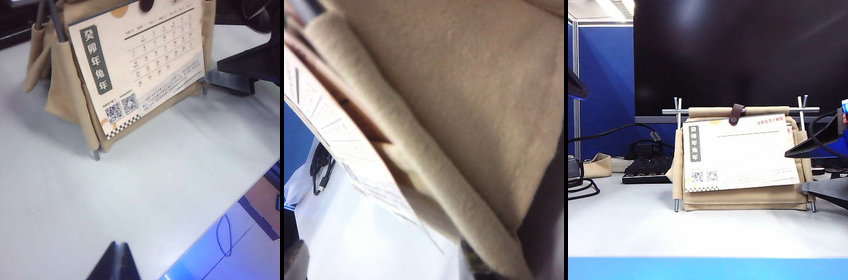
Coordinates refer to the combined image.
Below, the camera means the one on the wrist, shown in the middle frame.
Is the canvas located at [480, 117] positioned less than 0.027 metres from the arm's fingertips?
no
